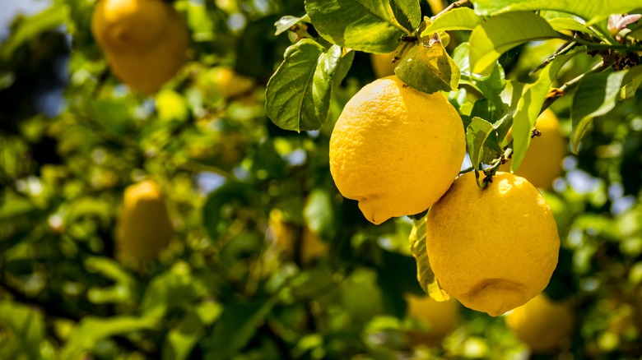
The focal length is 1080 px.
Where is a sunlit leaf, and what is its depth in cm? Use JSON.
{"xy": [504, 37], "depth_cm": 57.6}
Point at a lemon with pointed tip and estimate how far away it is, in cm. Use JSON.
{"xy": [396, 150], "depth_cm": 62.2}
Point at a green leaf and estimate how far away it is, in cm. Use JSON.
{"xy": [532, 108], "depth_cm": 60.1}
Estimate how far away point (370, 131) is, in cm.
62.7
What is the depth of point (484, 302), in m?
0.638
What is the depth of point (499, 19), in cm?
57.2
